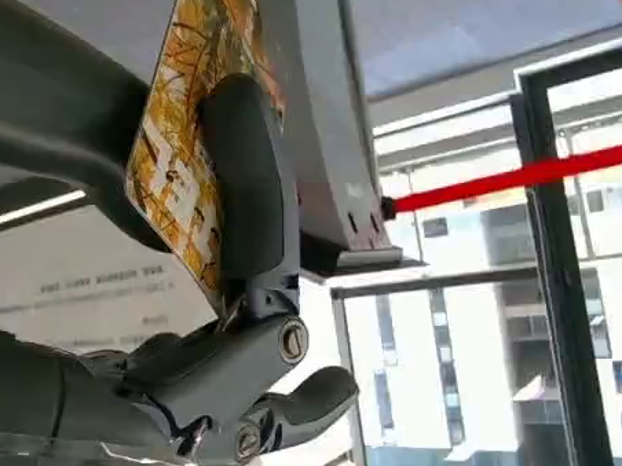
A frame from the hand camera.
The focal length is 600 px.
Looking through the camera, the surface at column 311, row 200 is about 1.3 metres away.
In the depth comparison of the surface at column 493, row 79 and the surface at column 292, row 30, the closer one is the surface at column 292, row 30.
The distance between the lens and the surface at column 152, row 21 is 2.2 metres.
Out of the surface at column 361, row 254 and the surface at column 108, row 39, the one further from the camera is the surface at column 108, row 39.
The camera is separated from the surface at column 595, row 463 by 3.0 metres.
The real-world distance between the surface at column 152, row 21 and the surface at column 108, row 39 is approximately 0.2 metres.
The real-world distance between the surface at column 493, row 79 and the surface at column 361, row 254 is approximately 2.4 metres.
